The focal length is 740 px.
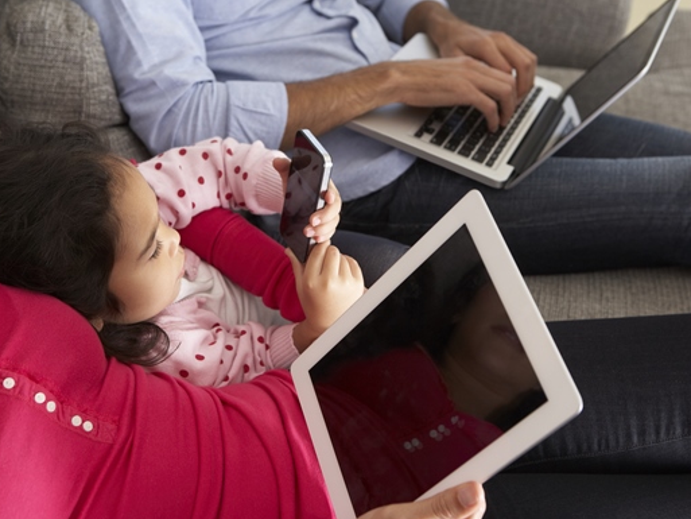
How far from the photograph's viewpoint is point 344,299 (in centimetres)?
90

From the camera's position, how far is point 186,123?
1.19 metres

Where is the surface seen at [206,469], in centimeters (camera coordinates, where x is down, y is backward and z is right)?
(22, -78, -15)

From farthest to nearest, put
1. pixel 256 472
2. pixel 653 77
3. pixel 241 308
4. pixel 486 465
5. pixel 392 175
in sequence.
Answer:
1. pixel 653 77
2. pixel 392 175
3. pixel 241 308
4. pixel 256 472
5. pixel 486 465

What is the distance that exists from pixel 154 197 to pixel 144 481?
33 cm

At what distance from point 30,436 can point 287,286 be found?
419mm

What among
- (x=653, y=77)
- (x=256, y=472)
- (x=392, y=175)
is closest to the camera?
(x=256, y=472)

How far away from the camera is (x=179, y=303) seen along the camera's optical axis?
1.01m

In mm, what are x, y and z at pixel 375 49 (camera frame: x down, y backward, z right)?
(-423, -1498, 59)

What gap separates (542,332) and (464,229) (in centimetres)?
13

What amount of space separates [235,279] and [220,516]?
15.4 inches

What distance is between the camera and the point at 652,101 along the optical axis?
1.66 meters

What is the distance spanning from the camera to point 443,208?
1.31 m

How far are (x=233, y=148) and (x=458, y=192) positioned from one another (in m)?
0.42

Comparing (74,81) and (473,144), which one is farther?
(473,144)

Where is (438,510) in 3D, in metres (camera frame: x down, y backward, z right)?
(0.21, -0.62, 0.08)

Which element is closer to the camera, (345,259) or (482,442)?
(482,442)

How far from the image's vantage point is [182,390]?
33.3 inches

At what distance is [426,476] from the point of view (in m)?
0.67

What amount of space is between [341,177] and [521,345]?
2.45ft

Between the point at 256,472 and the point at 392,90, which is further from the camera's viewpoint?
the point at 392,90

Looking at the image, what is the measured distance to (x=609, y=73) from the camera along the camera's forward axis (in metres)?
1.39

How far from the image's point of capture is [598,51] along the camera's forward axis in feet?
5.63
